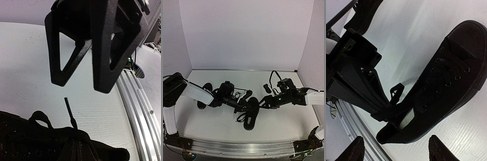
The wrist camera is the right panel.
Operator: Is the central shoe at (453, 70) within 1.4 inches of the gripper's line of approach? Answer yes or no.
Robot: no
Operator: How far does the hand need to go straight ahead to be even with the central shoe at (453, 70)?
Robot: 3.2 inches along the approach axis.
